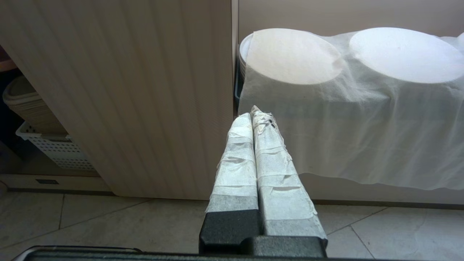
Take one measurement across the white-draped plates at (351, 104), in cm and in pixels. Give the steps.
Physical size ≈ 38.6 cm
Edges: (351, 32), (351, 179)
Size in the image = 179 − 32 = 147 px
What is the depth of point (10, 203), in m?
0.801
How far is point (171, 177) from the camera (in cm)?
66.3
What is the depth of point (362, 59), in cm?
50.1
